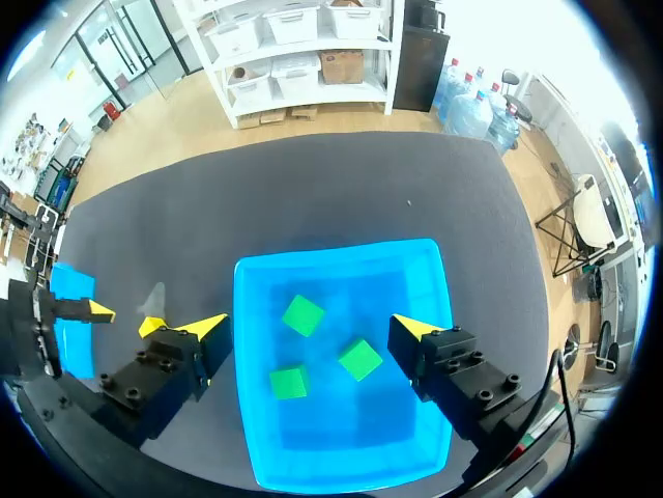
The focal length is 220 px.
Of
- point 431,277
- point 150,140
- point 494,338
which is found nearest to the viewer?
point 431,277

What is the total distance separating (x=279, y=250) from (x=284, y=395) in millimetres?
158

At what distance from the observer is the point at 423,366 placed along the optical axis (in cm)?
7.6

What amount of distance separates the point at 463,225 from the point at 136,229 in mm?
515

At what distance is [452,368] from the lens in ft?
0.202

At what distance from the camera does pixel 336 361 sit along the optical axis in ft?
0.655

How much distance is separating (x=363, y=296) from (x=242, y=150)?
277mm

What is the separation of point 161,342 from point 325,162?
279mm

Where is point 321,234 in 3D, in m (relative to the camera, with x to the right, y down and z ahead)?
(0.003, -0.009, 0.251)

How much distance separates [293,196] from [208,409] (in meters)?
0.298

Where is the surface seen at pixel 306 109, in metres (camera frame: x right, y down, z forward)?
(-0.084, -0.889, 1.273)

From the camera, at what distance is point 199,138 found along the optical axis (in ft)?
4.595

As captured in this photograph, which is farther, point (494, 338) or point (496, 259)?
point (496, 259)

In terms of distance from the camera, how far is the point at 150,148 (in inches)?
58.47

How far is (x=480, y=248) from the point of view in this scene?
0.225m

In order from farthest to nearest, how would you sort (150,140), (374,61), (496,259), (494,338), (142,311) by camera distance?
(150,140) → (374,61) → (142,311) → (496,259) → (494,338)

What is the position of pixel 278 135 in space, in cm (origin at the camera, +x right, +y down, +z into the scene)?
(-26.2, -69.3, 128.5)

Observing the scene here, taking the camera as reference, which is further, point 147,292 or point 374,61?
point 374,61

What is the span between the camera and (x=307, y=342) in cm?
20.8

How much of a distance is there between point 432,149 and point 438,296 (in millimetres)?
239

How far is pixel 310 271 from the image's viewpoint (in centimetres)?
19.3

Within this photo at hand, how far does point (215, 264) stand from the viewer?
252 millimetres

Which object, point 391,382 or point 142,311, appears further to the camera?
point 142,311
